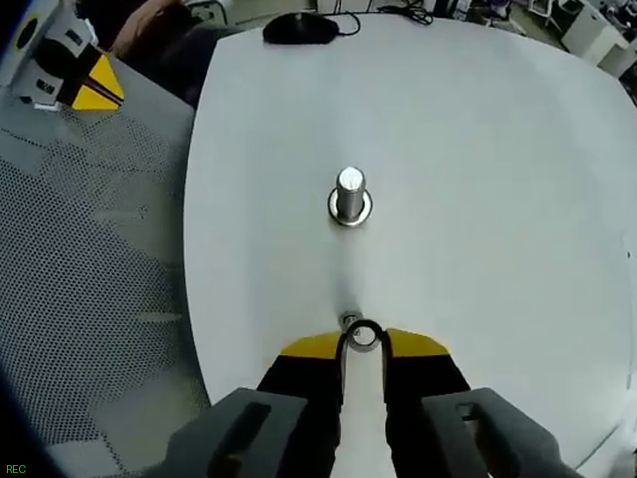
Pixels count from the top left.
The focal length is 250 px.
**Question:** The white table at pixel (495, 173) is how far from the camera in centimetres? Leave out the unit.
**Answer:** 21.3

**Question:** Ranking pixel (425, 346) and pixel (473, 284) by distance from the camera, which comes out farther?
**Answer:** pixel (473, 284)

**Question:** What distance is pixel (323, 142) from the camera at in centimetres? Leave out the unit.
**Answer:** 23.6

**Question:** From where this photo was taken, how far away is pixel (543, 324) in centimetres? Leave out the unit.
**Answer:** 17.4

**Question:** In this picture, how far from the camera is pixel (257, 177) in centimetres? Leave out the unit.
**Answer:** 23.4

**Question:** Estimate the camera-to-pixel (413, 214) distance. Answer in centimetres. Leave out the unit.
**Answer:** 21.2

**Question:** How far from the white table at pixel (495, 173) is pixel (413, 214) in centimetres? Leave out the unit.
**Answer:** 11.0

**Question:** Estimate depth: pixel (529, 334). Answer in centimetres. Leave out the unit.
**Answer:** 17.5

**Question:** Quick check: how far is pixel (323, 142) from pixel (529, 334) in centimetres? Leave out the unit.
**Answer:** 28.5

